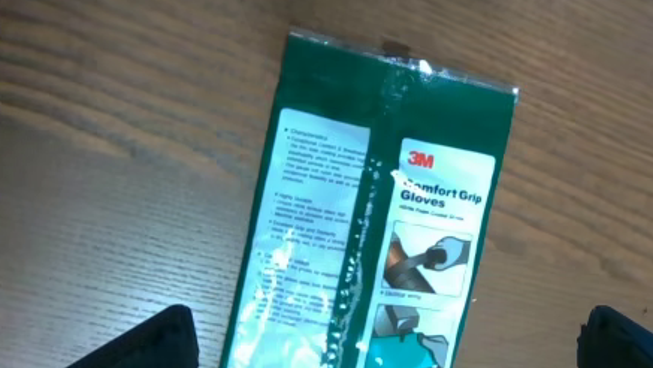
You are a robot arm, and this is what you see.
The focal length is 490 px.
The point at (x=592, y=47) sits 294 millimeters from the camera.
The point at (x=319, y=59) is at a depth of 270 millimeters.
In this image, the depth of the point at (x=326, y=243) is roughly 274 millimeters.
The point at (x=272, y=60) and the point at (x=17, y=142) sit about 135 millimeters from each other.
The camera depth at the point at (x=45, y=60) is 261 millimeters.
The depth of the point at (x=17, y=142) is 265 millimeters.
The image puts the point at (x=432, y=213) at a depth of 279 millimeters.
